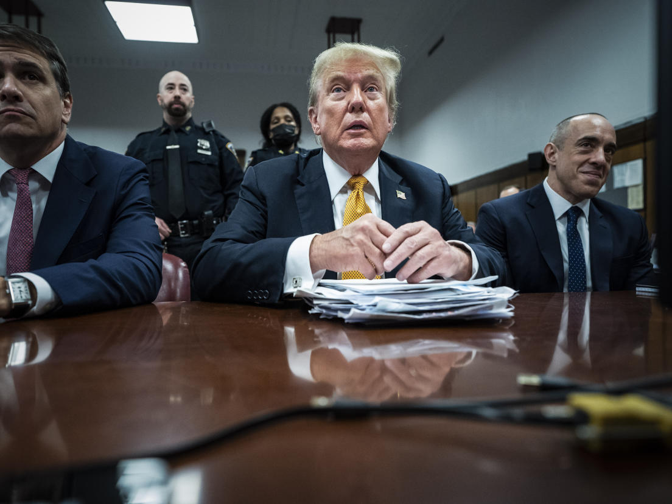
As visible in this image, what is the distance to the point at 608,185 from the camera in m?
3.85

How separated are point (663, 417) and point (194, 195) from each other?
3.32m

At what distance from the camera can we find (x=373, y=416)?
1.01ft

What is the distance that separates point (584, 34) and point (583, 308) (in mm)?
3913

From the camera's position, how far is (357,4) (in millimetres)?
5657

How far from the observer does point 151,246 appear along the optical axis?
1200 millimetres

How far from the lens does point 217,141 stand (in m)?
3.47

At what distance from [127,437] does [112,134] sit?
8.21 meters

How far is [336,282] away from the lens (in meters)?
0.91

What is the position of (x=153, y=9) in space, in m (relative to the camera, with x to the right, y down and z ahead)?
(-2.21, -2.94, 5.39)

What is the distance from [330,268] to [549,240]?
4.39 ft

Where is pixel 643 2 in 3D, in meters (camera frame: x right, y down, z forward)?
(2.20, -1.79, 3.23)

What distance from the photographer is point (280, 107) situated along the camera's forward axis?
11.9 feet

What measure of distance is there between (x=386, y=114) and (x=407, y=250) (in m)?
0.79

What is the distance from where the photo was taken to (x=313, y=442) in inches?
10.7

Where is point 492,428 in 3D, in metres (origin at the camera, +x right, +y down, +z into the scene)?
(0.10, 0.11, 0.28)

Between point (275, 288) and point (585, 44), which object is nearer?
point (275, 288)

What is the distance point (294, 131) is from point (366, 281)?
2.83 meters

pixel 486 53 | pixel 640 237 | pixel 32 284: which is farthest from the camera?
pixel 486 53

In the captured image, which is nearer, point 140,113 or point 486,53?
point 486,53

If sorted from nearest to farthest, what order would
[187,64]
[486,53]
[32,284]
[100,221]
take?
[32,284] < [100,221] < [486,53] < [187,64]

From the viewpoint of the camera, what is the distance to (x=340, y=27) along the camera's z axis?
6.23 meters
